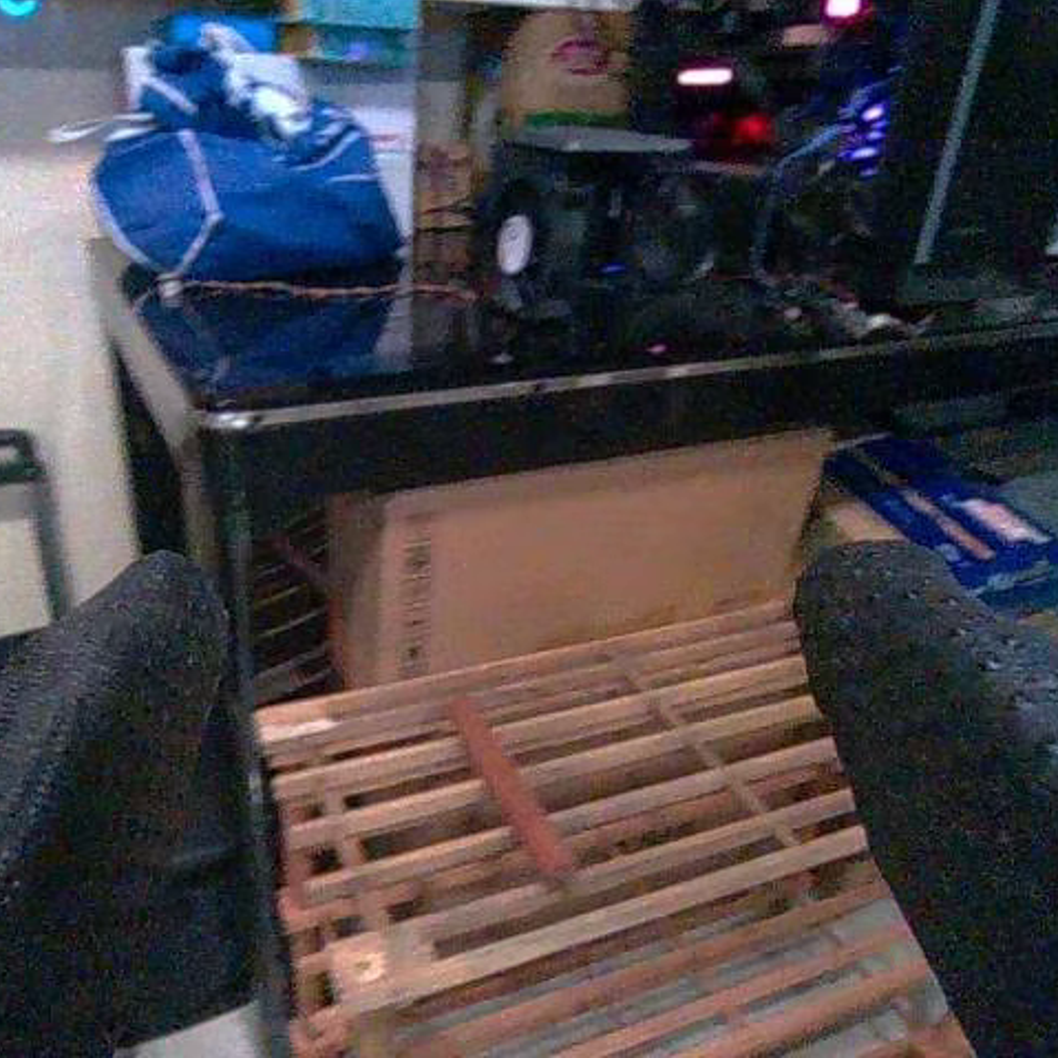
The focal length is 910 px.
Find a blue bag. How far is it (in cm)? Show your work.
Location: (241, 180)
Endpoints: (123, 131), (390, 257)
Size in the image = √((390 − 123)² + (257 − 131)²) = 295 px
Physical size ≈ 30.2 cm
Distance from the camera = focal length × physical size ÷ size in the image = 910 × 30.2 ÷ 295 = 93.2 cm
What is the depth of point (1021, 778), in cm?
6.7
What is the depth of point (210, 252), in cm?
87.0
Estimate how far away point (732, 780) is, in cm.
61.9
